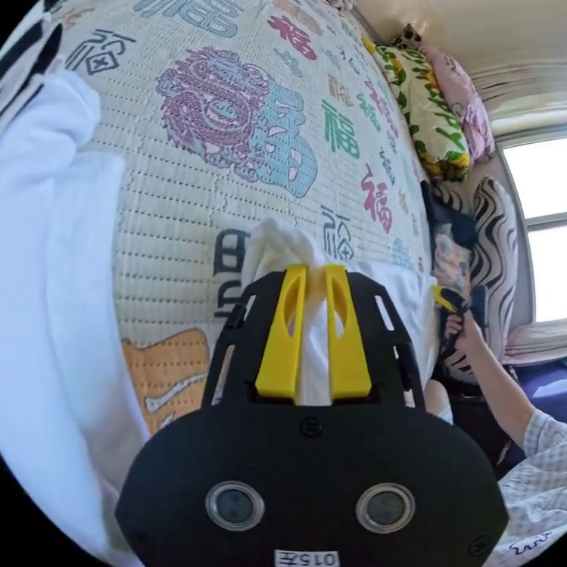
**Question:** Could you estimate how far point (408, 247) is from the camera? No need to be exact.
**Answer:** 17 in.

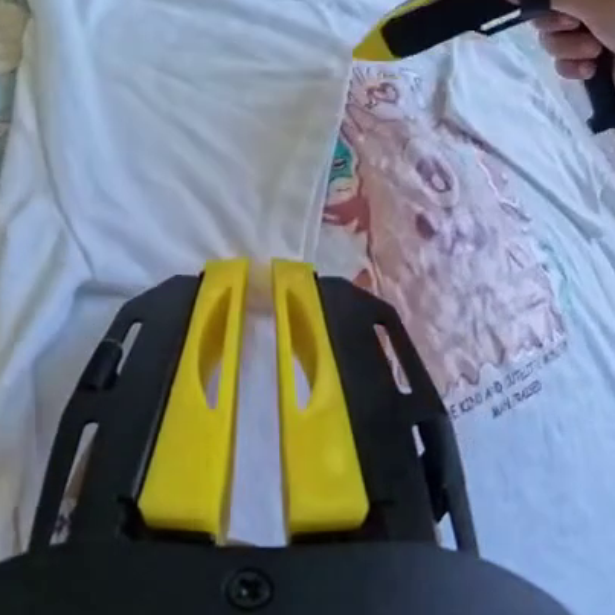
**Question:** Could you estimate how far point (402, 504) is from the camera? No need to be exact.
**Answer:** 3 in.

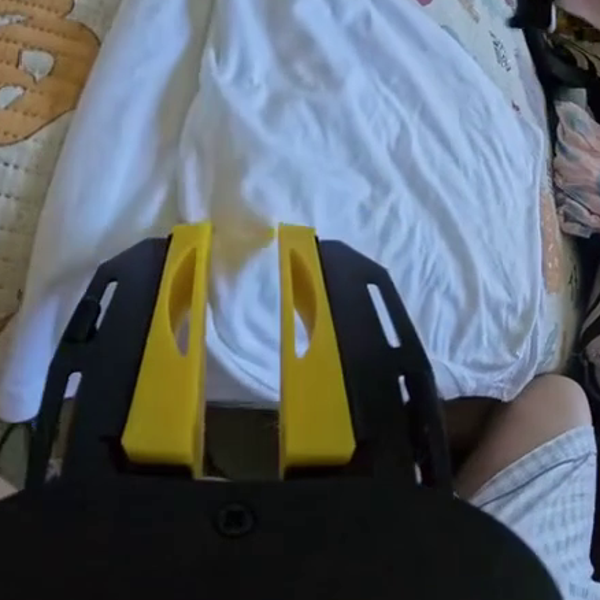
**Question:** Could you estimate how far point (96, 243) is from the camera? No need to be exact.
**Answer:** 6 in.

